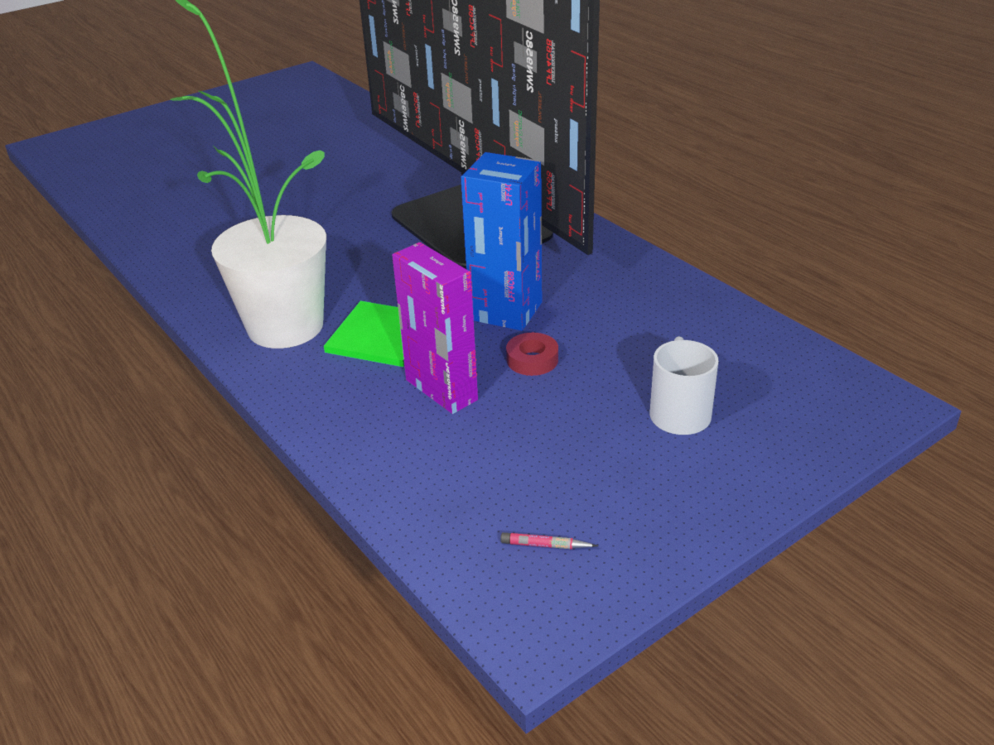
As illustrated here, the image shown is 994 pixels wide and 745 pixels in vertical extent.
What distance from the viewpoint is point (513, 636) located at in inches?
35.52

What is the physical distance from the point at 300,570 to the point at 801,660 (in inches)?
36.89

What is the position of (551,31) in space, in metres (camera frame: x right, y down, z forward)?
(0.063, -0.393, 1.160)

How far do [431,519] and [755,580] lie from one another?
3.454 feet

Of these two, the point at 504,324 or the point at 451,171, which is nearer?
the point at 504,324

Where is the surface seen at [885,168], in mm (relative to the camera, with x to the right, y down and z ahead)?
(1246, -656, 3229)

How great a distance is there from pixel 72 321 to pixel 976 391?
7.434ft

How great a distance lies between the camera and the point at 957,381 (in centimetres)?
234.4

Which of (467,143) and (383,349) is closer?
(383,349)

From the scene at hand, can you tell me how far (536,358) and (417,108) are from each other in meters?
0.511

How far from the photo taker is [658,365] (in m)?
1.085

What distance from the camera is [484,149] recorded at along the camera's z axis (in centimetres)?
138.4

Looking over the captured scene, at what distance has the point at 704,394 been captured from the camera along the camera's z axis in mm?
1086

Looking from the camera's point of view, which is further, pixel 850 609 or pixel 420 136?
pixel 850 609

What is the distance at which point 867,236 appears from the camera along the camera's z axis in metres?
2.889

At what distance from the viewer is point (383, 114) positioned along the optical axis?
1612mm

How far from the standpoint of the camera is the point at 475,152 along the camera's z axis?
1.411 meters
